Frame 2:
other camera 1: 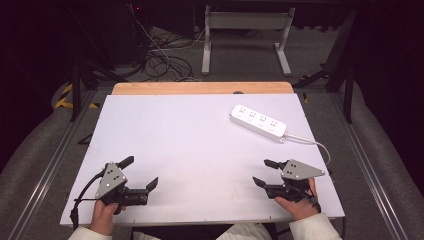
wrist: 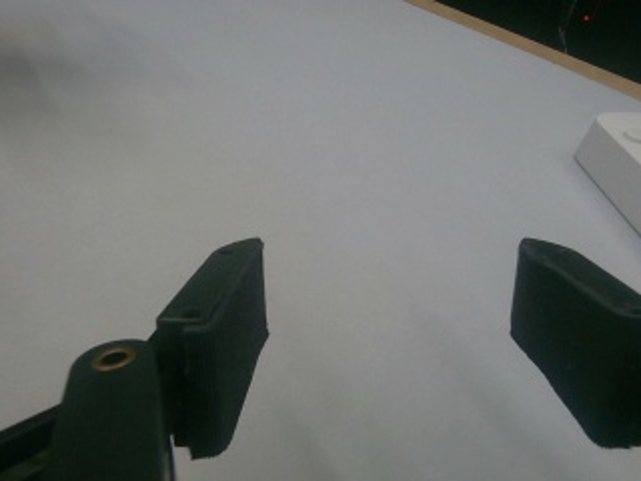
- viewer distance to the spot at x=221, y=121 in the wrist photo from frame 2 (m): 0.30
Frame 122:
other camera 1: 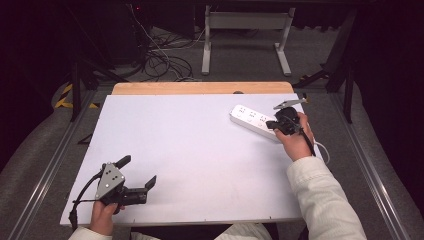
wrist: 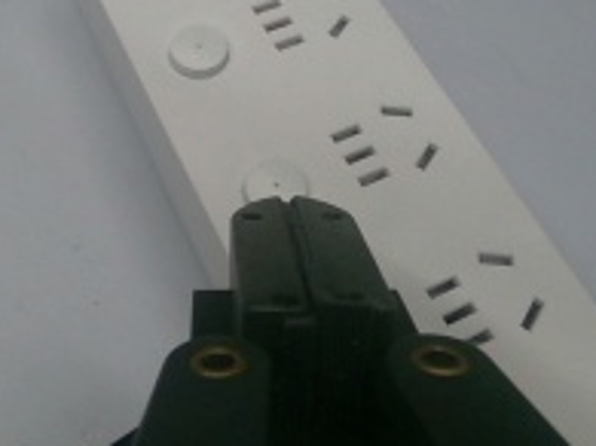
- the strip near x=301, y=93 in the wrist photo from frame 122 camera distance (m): 0.16
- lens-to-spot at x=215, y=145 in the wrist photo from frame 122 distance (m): 0.15
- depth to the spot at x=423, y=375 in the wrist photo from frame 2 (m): 0.17
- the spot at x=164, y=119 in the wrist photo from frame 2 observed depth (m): 0.30
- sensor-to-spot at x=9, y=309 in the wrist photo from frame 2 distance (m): 0.18
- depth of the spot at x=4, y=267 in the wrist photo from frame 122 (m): 0.16
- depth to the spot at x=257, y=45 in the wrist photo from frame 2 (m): 0.40
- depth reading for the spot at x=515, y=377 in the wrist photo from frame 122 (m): 0.14
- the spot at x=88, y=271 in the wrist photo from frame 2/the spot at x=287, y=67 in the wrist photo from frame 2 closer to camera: spot at x=88, y=271 in the wrist photo from frame 2
